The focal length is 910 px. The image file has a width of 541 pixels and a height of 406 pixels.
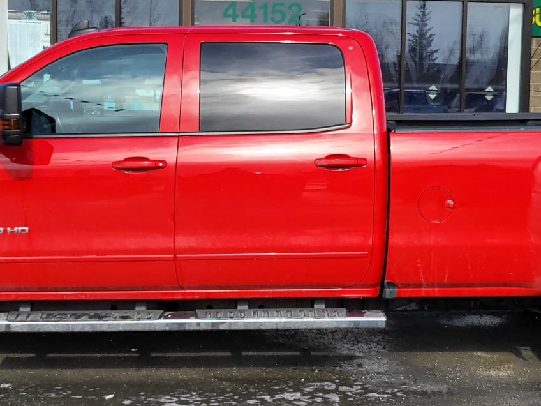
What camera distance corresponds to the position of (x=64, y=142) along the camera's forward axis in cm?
494

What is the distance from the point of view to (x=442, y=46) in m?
15.0

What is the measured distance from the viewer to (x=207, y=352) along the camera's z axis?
19.0 ft

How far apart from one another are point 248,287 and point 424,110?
442 inches

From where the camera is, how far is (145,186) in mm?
4911

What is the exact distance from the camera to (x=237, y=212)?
4.94 m

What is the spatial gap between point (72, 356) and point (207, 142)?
1.76 metres

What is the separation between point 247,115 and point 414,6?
10.5 metres

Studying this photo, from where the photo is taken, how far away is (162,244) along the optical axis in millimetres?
4970

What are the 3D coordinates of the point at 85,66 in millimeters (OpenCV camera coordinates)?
(-1025, -754, 5080)

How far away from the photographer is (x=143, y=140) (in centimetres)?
496

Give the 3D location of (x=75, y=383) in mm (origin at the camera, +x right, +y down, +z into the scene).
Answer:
(-1119, 1036, 5271)

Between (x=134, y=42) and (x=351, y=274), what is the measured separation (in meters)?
1.78

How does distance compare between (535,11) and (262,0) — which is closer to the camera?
(262,0)

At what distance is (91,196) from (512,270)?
2355 millimetres

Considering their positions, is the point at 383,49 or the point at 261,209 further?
the point at 383,49

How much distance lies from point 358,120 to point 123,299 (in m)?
1.63

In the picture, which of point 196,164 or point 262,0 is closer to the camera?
point 196,164

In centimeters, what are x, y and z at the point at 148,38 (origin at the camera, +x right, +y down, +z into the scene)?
(-68, -92, 513)

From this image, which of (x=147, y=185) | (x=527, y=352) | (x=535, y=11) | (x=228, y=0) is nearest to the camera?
(x=147, y=185)

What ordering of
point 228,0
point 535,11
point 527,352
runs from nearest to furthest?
point 527,352 < point 228,0 < point 535,11

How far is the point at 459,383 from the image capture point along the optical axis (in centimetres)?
529

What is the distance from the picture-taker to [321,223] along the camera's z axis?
496cm
